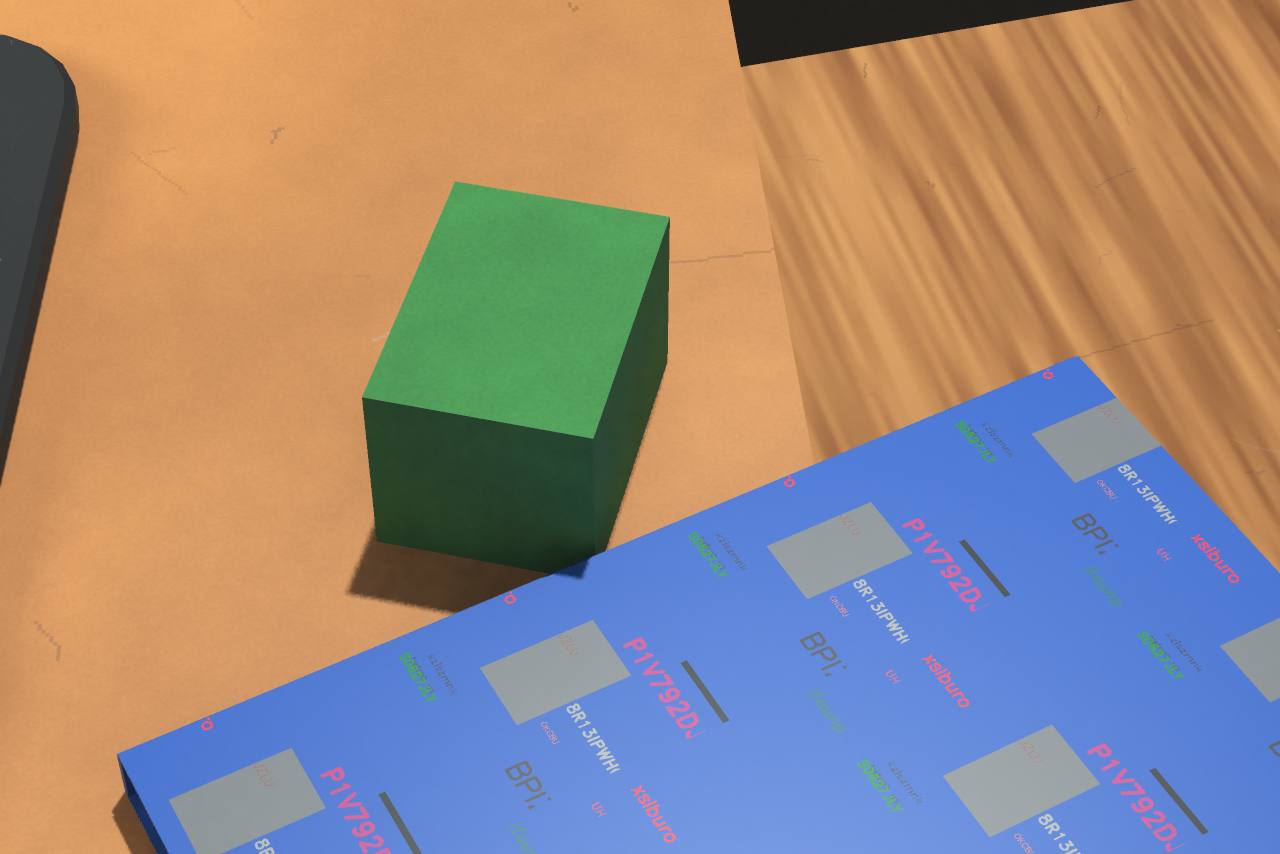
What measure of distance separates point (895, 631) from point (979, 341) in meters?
0.087

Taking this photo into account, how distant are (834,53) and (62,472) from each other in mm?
198

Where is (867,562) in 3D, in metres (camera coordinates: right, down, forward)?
(0.041, 0.024, 0.481)

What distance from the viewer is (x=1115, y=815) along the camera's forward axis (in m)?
0.444

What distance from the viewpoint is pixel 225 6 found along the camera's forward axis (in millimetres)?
608

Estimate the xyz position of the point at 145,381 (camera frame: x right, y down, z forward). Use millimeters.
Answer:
(-97, -9, 527)

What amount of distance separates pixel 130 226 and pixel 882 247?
15.5cm

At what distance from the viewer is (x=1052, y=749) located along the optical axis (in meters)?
0.453

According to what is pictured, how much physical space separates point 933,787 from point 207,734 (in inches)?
4.80

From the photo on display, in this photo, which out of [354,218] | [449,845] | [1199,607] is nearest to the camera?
[449,845]

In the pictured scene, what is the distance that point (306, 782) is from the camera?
448 millimetres

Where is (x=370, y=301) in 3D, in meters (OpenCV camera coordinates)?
(-0.054, -0.025, 0.543)

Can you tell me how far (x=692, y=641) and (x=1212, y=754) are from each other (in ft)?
0.295

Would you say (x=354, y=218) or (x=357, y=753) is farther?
(x=354, y=218)

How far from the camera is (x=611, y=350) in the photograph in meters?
0.479

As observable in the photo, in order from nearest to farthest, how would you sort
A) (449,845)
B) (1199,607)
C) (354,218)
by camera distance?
(449,845) → (1199,607) → (354,218)

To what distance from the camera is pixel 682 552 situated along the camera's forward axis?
48.2cm

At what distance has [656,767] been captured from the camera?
450mm

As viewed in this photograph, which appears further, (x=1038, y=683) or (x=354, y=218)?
(x=354, y=218)

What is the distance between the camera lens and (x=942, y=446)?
50.0 cm

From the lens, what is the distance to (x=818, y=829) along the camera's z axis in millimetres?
442
